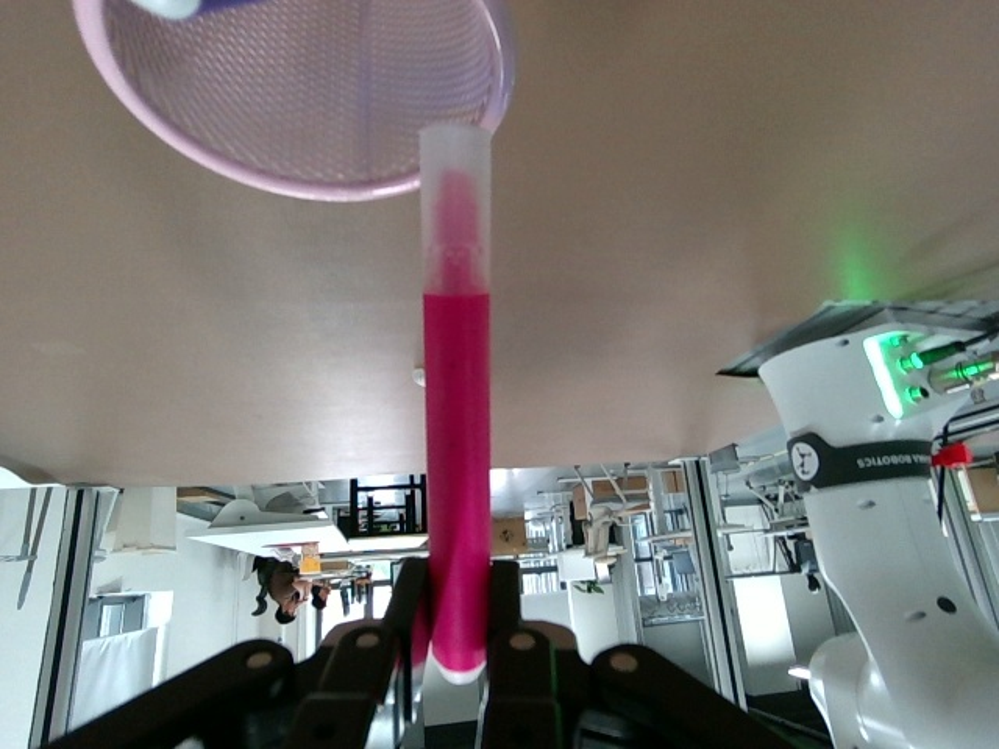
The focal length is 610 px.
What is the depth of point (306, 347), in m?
0.52
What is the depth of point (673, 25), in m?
0.24
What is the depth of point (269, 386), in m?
0.62
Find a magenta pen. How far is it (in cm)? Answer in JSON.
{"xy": [456, 406], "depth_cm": 13.5}
